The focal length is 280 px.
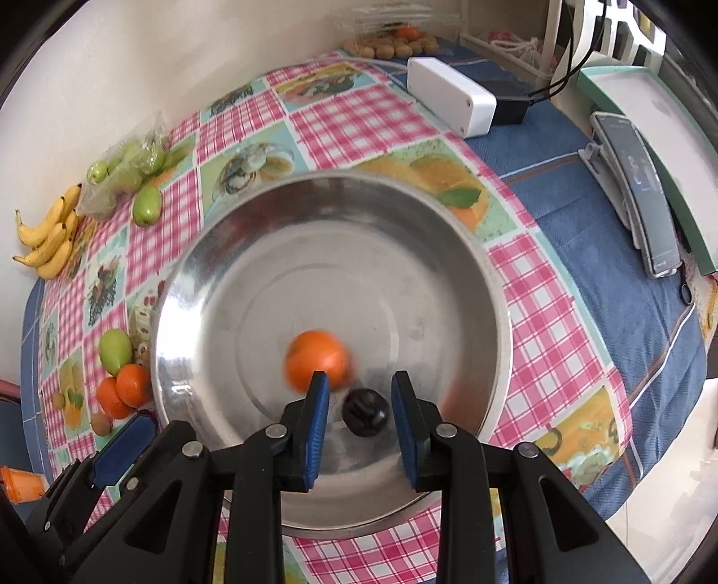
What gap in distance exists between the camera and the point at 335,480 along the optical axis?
0.479 ft

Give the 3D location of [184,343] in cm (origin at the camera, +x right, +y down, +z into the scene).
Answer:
(-13.1, 2.7, 17.8)

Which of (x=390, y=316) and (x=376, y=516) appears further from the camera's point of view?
(x=390, y=316)

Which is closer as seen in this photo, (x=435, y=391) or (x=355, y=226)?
(x=435, y=391)

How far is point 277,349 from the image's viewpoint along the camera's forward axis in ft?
0.589

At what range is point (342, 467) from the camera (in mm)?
149

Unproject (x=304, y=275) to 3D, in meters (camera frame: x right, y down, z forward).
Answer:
(-0.038, -0.024, 0.191)

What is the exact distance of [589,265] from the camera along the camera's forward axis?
15.8 centimetres

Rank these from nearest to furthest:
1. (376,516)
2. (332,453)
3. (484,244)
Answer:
(376,516) → (332,453) → (484,244)

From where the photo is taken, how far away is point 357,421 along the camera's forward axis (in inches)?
5.40

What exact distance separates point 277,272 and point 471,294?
13.4 cm

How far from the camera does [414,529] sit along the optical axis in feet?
0.419

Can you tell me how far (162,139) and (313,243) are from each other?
12.80 inches

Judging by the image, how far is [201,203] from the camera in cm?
23.7

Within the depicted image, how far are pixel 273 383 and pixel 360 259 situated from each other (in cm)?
10.3

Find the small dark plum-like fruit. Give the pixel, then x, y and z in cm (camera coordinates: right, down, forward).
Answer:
(365,412), at (0.4, 5.4, 13.7)

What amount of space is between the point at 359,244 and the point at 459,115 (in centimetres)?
16.1

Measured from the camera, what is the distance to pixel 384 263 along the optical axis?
183 millimetres
